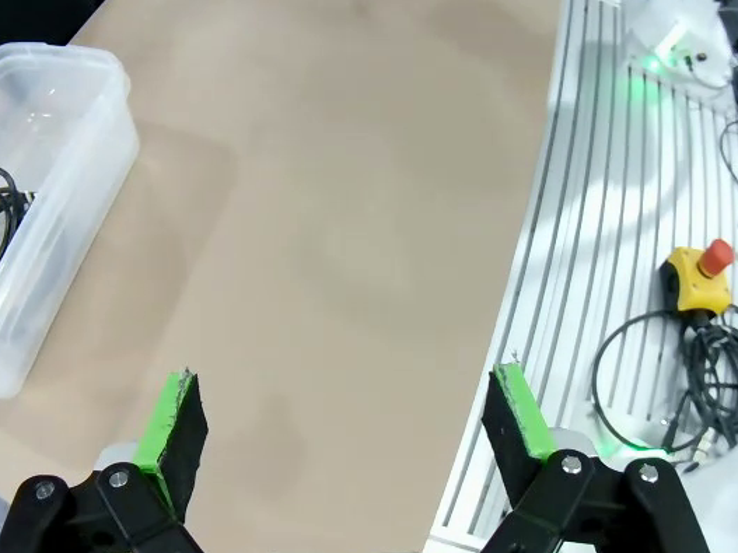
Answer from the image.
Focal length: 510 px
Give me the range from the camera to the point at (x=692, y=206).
0.66 m.
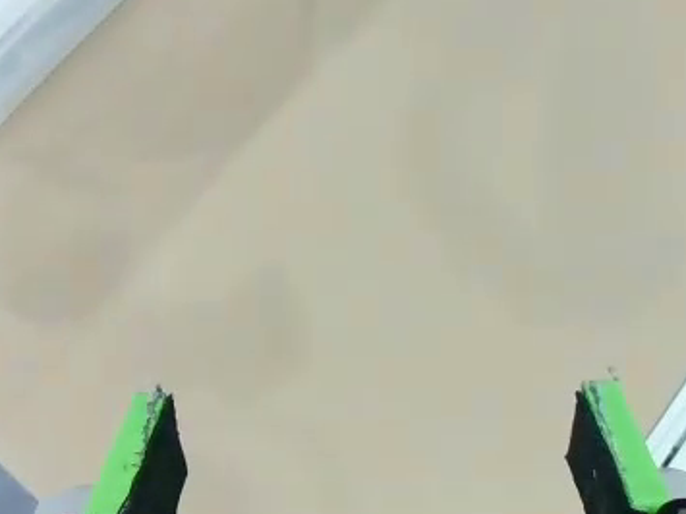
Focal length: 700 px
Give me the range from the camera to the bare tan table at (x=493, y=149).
0.37 m.
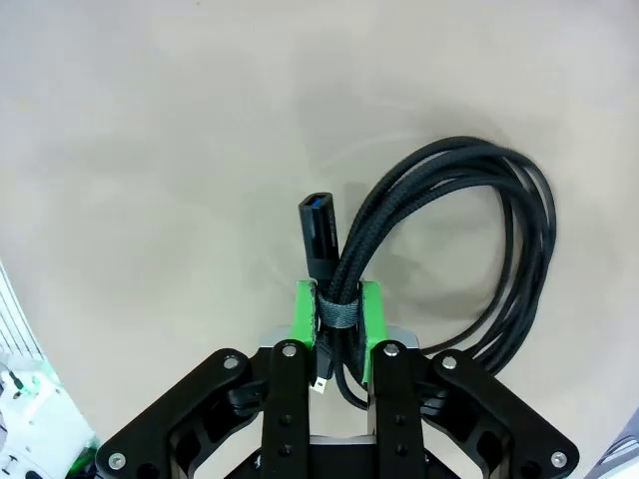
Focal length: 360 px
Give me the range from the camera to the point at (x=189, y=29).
0.14 m.
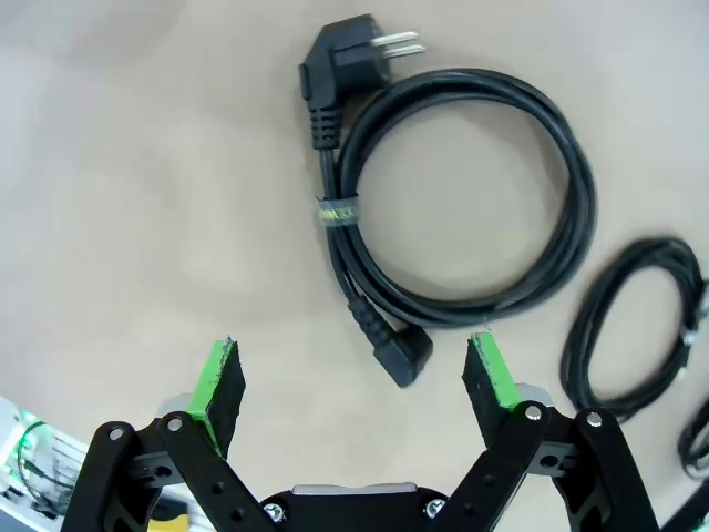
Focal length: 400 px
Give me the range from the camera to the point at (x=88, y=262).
0.20 m.
